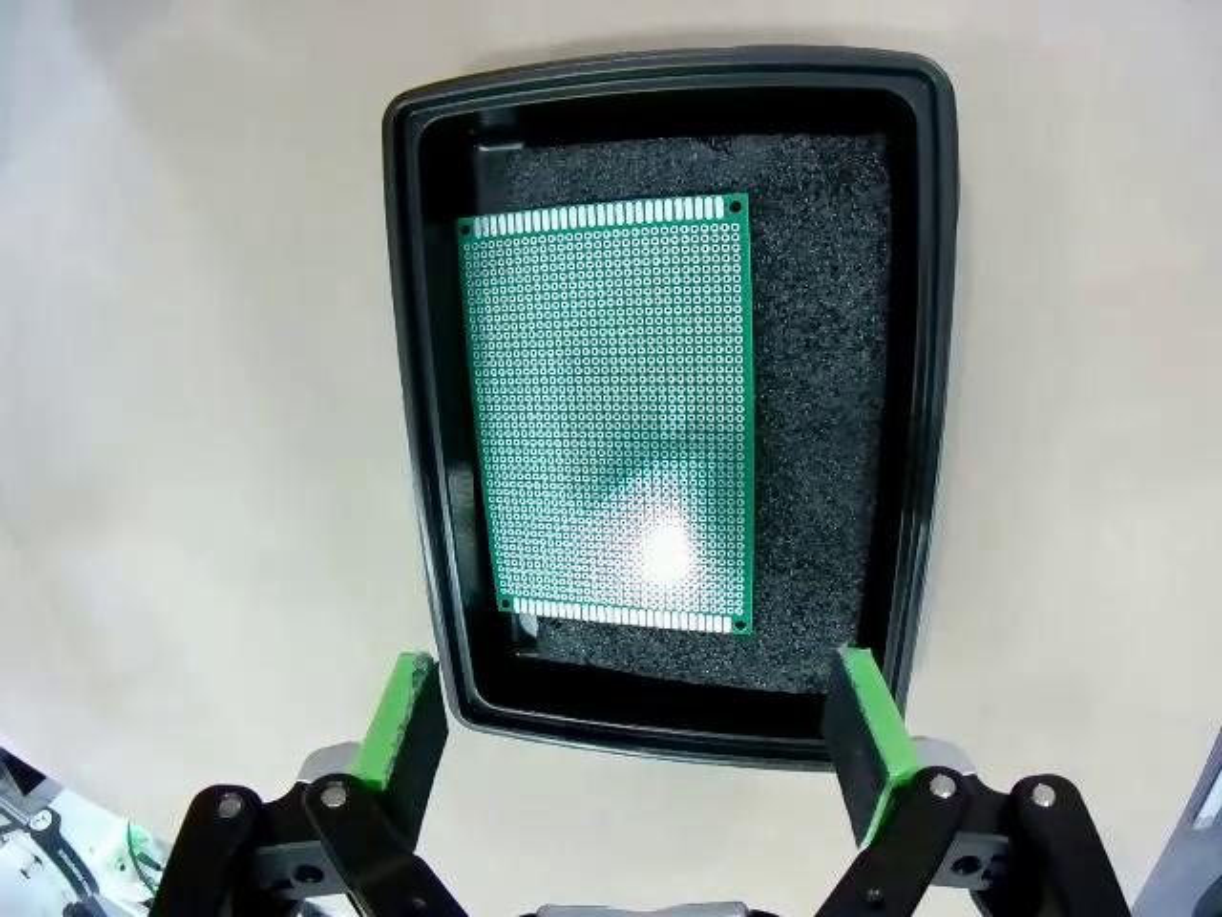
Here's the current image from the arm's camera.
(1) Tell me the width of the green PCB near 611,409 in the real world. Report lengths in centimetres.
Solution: 7.8 centimetres
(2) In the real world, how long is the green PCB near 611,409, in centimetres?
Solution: 12.1 centimetres
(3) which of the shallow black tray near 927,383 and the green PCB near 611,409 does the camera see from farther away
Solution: The green PCB
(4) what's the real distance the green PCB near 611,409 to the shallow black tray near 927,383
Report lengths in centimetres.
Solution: 8.3 centimetres
